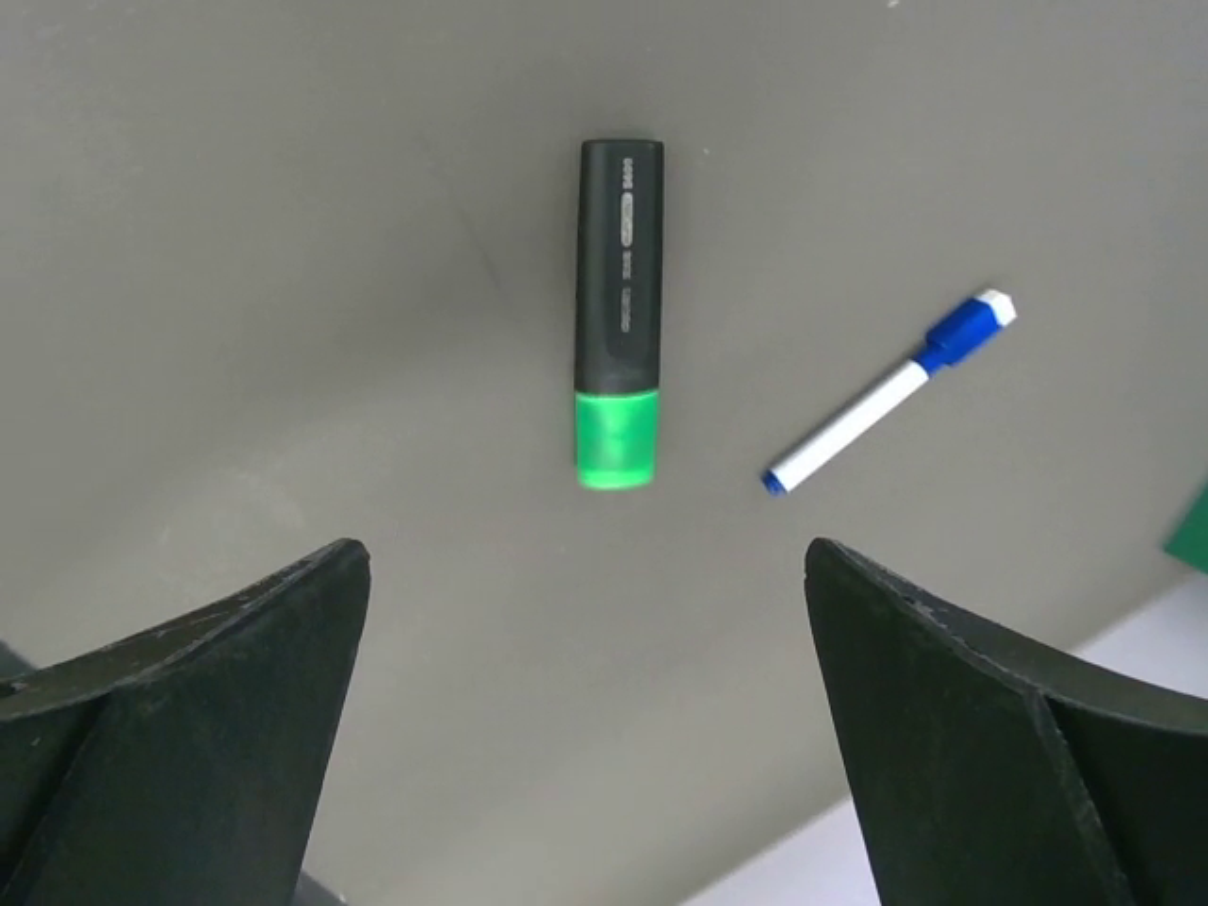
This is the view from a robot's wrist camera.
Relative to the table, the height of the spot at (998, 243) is 0 mm.
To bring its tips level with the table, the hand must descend 100 mm.
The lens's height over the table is 219 mm.
